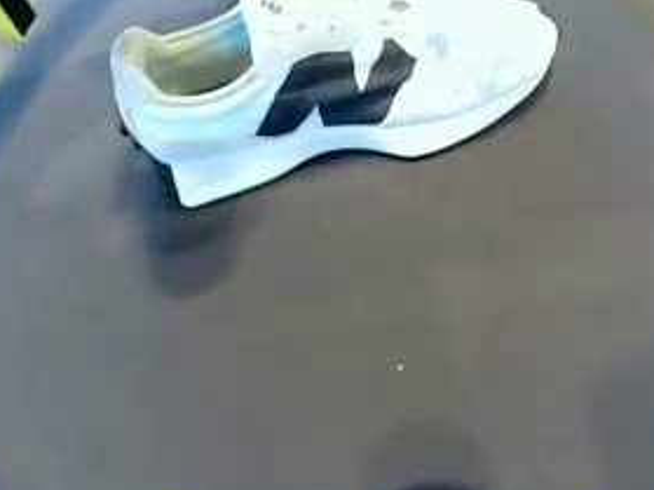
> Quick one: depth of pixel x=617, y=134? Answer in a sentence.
The distance from the camera to pixel x=617, y=134 comes out to 30.4 centimetres.
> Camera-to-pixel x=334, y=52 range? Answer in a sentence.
The photo places pixel x=334, y=52 at a depth of 26.3 centimetres.
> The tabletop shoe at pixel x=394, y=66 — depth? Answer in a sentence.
Along the camera's viewing axis, the tabletop shoe at pixel x=394, y=66 is 28.0 centimetres out.
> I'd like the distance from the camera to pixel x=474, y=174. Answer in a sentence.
Pixel x=474, y=174 lies at roughly 30.8 centimetres from the camera.
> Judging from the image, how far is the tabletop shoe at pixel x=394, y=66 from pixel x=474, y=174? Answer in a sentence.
As the crow flies, the tabletop shoe at pixel x=394, y=66 to pixel x=474, y=174 is 8.7 centimetres.
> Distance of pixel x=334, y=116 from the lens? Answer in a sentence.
Looking through the camera, pixel x=334, y=116 is about 29.5 centimetres away.
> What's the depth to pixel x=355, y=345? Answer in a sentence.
The distance between the lens and pixel x=355, y=345 is 27.4 centimetres.
